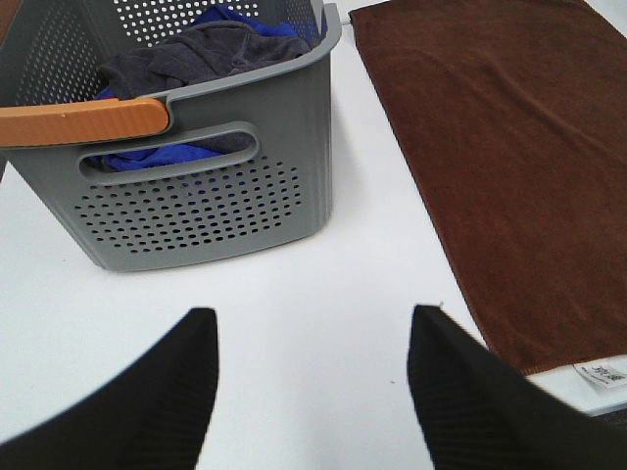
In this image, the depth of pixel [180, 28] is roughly 627 mm.
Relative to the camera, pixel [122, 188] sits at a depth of 350 mm.
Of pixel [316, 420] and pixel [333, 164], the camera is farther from pixel [333, 164].
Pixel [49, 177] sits 338 mm from the camera.
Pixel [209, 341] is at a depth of 110 mm.
